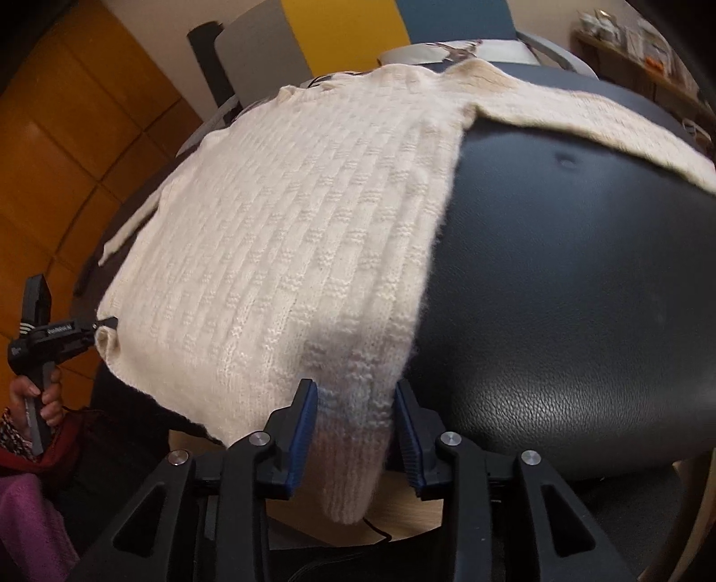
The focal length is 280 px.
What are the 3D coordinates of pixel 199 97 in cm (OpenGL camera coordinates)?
(-86.0, 119.5, -101.0)

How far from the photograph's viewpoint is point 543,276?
0.448 feet

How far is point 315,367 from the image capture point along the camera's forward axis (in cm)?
14.2

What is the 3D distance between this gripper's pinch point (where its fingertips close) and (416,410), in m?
0.04

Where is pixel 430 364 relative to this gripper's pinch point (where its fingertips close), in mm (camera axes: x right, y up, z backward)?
(39, 8, -8)

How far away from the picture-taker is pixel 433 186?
0.18 meters

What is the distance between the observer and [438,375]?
0.13 meters

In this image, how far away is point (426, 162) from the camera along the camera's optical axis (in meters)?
0.19

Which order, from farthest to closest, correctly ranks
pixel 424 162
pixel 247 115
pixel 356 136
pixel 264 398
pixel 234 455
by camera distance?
pixel 247 115 → pixel 356 136 → pixel 424 162 → pixel 264 398 → pixel 234 455

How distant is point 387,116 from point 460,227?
0.17m

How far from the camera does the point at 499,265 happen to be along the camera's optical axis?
0.15 m

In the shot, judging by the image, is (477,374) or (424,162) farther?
(424,162)

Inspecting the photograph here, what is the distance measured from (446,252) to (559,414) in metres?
0.12

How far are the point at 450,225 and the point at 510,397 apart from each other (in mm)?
117

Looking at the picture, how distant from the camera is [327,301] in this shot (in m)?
0.15

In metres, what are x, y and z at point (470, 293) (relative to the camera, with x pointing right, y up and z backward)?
(0.068, 0.010, -0.149)

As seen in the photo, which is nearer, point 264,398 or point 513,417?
point 513,417

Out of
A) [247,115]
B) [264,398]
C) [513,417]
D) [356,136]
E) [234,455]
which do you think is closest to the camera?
[234,455]

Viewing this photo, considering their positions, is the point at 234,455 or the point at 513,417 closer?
the point at 234,455

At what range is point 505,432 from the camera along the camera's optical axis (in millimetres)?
108

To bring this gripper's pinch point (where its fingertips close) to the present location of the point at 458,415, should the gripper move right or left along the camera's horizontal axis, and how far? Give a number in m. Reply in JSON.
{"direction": "right", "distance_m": 0.050}

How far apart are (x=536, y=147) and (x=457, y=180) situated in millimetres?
98

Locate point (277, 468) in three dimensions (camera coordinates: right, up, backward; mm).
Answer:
(-22, -46, -68)

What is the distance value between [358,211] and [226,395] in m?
0.15

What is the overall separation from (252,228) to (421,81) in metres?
0.28

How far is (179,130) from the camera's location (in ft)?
3.44

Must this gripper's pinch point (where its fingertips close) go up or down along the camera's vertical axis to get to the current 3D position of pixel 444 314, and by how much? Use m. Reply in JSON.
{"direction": "up", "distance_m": 0.034}
